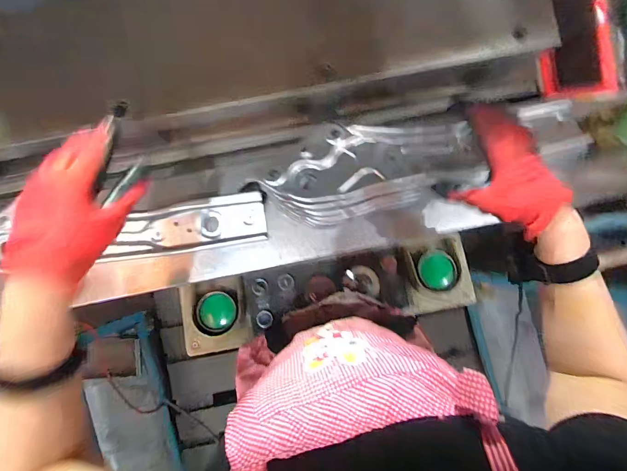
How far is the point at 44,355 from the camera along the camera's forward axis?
0.30m

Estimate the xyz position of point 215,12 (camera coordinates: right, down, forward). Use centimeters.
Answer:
(-16.3, -37.1, 57.9)

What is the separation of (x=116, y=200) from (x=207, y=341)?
1.349 feet

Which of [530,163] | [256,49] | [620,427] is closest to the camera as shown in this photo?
[620,427]

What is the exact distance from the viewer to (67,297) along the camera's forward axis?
0.991ft

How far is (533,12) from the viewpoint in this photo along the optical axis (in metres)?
0.44

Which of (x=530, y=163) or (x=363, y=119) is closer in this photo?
(x=530, y=163)

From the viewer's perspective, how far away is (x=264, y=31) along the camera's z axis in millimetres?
609

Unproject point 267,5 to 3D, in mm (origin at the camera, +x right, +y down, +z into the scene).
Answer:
(-78, -389, 588)

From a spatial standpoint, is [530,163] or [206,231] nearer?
[530,163]

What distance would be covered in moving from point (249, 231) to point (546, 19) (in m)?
0.48

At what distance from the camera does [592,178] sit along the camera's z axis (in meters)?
0.56

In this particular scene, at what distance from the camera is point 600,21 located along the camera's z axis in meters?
0.55

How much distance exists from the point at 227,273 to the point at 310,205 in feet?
0.61

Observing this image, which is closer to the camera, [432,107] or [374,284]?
[432,107]

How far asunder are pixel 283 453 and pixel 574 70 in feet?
2.35

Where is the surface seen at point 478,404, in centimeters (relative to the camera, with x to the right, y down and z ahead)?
(11.0, 11.3, 23.3)

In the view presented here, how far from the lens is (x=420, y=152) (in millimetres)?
465

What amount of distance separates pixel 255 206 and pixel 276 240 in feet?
0.20

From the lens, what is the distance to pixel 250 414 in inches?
11.10

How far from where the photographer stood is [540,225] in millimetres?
354

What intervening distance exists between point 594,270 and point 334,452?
474 millimetres

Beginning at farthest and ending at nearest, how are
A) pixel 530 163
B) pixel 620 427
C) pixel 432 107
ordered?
pixel 432 107 > pixel 530 163 > pixel 620 427
